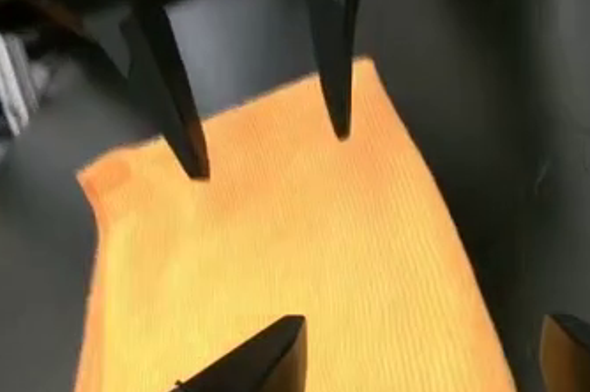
Lateral offset direction of the orange towel at (313, 235) relative to the TCP: left or right?

Left.

The orange towel at (313, 235) — how far ahead of the fingertips along the approach axis?

Around 10.7 cm.

